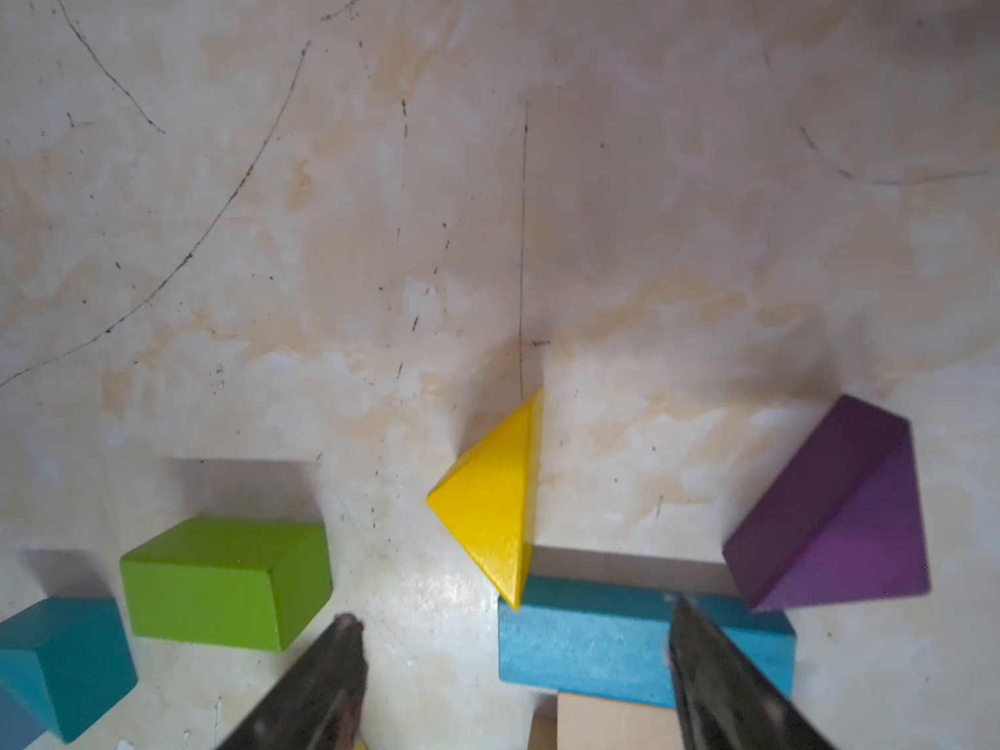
- the yellow wedge located at column 491, row 505 vertical misalignment, end effector frame: up 0.3 cm
- jaw tips to the yellow wedge located at column 491, row 505 forward along the gripper's axis: 3.6 cm
- tool tip to the purple wedge located at column 838, row 522 along axis: 2.3 cm
- TCP correction for the purple wedge located at column 838, row 522: right 7.9 cm / up 1.0 cm
